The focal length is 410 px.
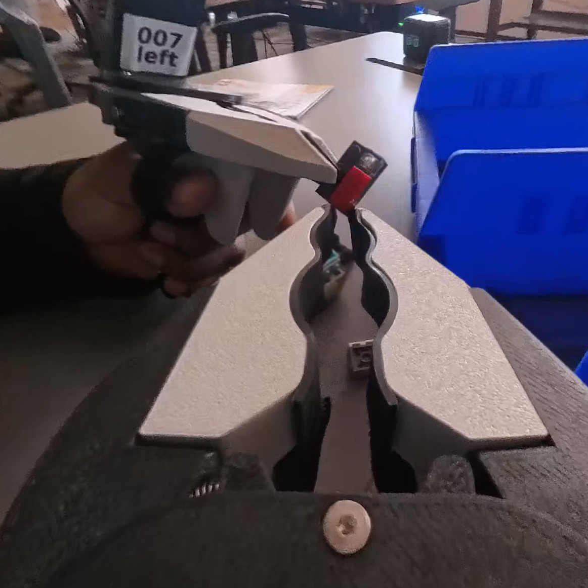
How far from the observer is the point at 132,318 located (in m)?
0.285

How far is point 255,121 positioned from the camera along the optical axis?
154mm

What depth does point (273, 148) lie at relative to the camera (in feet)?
0.488

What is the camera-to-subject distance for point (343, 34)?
329.8 cm

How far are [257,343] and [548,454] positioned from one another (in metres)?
0.053

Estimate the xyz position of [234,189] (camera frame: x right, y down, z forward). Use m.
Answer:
(-0.024, -0.046, 0.175)

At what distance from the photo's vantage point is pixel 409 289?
9.3 cm

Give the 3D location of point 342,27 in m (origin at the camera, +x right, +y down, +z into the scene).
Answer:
(0.180, -0.972, 1.362)

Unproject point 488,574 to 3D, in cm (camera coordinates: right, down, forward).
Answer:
(2.3, 3.2, 4.8)

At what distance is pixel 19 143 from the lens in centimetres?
55.0

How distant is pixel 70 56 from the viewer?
4.096 meters

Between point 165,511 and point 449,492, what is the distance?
0.124 feet

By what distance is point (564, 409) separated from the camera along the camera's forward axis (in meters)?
0.067

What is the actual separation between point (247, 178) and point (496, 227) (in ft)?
0.418

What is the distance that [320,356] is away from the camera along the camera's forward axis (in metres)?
0.233
